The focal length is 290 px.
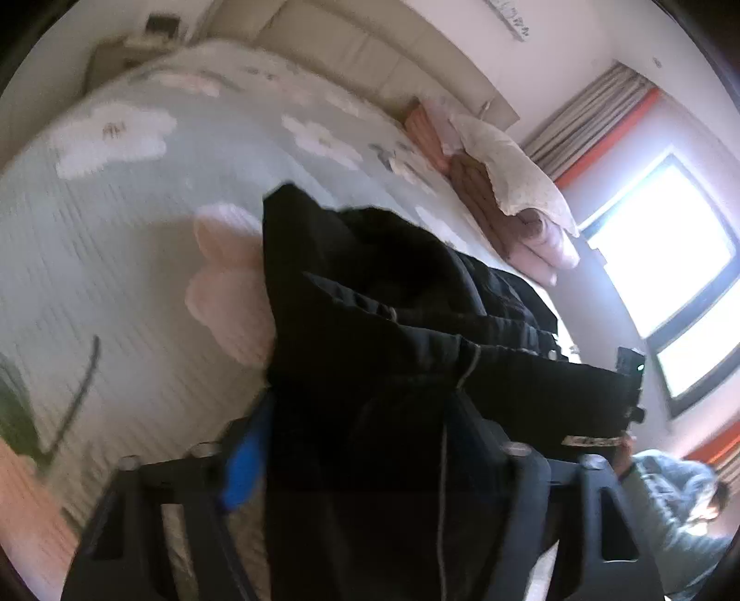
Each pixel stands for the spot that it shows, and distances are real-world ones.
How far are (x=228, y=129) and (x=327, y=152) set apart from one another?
0.607 feet

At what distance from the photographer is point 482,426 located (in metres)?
0.083

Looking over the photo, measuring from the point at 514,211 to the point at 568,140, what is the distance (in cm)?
153.4

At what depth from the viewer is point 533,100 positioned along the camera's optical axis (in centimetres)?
133.6

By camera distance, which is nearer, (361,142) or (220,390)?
(220,390)

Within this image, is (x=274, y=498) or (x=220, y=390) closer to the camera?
(x=274, y=498)

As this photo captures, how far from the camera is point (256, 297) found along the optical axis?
0.198 metres

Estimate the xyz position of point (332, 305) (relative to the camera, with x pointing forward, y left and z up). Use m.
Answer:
(0.131, 0.015, 0.004)

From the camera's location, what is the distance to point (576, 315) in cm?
142.4

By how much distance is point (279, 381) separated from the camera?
0.517ft

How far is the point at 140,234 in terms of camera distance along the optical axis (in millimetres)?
156

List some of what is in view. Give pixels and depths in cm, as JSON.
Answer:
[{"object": "cream pillow", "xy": [518, 204], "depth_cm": 78.3}]

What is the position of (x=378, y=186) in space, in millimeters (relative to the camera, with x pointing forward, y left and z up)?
(476, -24, 229)

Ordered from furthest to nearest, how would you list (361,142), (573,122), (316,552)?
(573,122), (361,142), (316,552)

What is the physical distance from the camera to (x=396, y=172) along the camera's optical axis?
0.610m

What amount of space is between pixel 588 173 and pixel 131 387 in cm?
238.8

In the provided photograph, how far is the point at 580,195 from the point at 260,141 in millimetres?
2128

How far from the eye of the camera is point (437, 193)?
736mm
